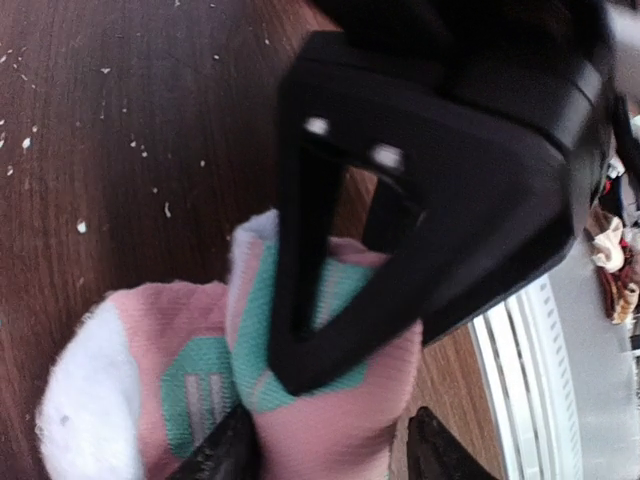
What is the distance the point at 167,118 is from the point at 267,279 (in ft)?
0.27

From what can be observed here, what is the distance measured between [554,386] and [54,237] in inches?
12.40

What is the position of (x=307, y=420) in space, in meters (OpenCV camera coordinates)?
(-0.005, 0.043, 0.077)

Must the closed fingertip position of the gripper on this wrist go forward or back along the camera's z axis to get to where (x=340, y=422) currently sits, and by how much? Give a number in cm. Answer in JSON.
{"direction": "back", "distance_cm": 1.8}

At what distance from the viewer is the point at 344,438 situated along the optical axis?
75 millimetres

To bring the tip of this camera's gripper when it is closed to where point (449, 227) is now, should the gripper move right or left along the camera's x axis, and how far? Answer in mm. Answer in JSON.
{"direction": "right", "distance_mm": 17}

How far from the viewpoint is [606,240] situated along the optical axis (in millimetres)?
361

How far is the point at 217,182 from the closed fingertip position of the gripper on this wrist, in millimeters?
93

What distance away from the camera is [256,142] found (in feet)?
0.44

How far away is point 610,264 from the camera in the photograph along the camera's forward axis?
0.36m

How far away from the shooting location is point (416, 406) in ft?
0.45

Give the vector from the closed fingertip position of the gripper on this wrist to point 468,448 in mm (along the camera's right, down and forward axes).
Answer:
(73, 53, 55)

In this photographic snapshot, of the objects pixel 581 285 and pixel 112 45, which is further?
pixel 581 285

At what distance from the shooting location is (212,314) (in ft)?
0.31

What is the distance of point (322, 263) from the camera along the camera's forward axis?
0.08m

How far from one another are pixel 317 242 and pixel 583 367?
1.098 feet

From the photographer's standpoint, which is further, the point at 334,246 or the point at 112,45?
the point at 112,45

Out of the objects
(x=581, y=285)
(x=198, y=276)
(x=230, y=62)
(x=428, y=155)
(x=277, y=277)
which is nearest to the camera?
(x=428, y=155)

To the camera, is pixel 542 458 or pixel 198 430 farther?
pixel 542 458

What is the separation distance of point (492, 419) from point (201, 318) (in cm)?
17.1

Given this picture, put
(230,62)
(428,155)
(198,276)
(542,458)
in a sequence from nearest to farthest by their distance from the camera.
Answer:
(428,155) → (198,276) → (230,62) → (542,458)

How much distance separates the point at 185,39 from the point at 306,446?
0.17 m

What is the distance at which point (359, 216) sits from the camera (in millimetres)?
151

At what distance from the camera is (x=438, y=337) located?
0.09m

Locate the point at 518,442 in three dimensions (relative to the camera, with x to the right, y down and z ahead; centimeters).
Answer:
(12.5, 12.7, 17.3)

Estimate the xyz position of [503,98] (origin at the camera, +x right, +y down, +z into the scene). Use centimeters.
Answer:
(2.5, -2.2, 4.1)

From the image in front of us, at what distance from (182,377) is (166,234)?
0.05 meters
